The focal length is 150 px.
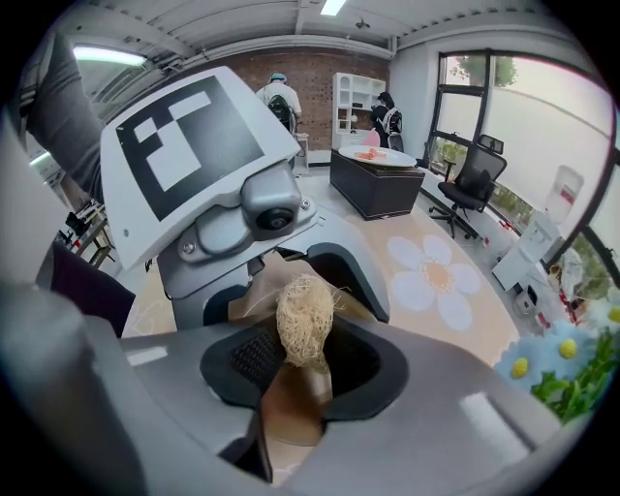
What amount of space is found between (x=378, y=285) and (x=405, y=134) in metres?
3.436

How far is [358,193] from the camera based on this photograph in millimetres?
275

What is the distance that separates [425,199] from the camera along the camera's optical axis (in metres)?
1.961

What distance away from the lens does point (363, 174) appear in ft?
0.795

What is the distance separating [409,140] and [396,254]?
321.5 cm

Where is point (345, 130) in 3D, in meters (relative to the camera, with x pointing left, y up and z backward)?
(-0.732, 2.271, -2.490)

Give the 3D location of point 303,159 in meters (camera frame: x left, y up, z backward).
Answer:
(0.111, 1.633, -2.651)

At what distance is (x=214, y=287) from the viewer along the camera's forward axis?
0.090 m

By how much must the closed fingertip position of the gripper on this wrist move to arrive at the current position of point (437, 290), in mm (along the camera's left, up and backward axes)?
(-189, -16, -56)

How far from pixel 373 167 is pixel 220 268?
10.21 inches

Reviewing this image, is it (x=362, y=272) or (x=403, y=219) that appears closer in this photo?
(x=362, y=272)

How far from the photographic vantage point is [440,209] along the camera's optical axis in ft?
5.199

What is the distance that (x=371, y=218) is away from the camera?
0.886 ft

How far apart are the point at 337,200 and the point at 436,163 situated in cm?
303.3

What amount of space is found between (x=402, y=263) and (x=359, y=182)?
0.165 metres

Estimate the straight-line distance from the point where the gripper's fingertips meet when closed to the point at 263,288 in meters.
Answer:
0.090

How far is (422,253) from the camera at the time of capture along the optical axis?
211 millimetres

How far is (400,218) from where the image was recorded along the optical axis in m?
0.281

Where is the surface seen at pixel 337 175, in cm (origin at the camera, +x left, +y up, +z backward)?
(-7.2, 16.9, -35.0)

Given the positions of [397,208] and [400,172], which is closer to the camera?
[400,172]

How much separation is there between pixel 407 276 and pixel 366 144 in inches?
12.35

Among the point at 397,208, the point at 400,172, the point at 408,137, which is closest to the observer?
the point at 400,172

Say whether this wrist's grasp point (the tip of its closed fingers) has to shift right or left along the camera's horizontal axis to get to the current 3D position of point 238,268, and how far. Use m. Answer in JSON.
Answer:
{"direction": "left", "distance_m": 0.042}

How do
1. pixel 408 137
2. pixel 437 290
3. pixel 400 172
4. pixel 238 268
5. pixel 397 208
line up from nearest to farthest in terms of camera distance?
pixel 238 268, pixel 437 290, pixel 400 172, pixel 397 208, pixel 408 137

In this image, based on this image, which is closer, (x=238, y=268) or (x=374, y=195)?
(x=238, y=268)

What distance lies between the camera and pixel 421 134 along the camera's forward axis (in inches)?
71.86
